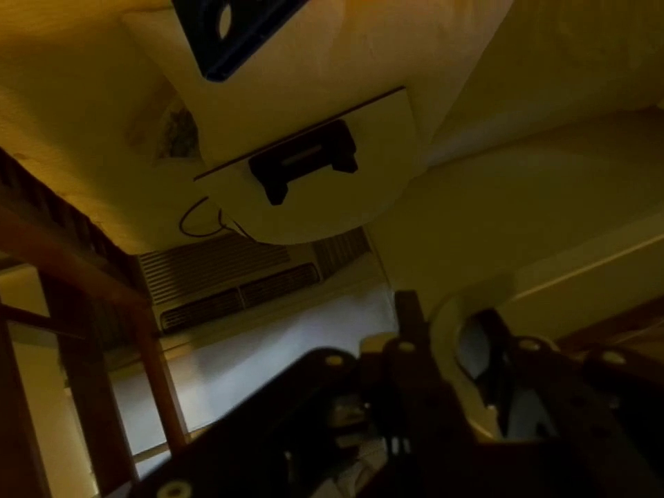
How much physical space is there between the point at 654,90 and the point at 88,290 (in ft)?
5.364

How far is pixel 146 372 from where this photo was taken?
1251 millimetres

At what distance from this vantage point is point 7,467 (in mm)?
600

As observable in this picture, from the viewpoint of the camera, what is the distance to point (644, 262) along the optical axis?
4.974ft

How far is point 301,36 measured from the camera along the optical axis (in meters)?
0.535

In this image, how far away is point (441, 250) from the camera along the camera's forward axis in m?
1.460

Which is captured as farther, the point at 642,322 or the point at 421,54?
the point at 642,322

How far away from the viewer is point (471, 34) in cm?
61.1

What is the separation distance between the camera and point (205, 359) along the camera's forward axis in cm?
134.0

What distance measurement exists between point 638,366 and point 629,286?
1613 millimetres

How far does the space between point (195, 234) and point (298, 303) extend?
33.0 centimetres

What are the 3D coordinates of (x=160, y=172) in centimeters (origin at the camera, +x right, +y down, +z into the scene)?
(-29.1, -13.1, 88.2)

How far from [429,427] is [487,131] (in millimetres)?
1386

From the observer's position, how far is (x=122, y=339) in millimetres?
1300

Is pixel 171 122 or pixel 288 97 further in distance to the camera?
pixel 171 122

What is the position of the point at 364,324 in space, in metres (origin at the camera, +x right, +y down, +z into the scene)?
(0.090, 0.209, 1.393)

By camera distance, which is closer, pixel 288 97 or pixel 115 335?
pixel 288 97

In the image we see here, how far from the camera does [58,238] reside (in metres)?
0.821

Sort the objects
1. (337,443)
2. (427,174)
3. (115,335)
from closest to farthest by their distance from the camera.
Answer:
(337,443) < (115,335) < (427,174)

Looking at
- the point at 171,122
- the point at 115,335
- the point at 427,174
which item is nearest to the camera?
the point at 171,122

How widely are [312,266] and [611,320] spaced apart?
0.898 metres

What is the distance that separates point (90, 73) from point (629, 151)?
5.357ft

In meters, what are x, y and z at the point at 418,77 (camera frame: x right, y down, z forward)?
(0.110, -0.219, 0.642)
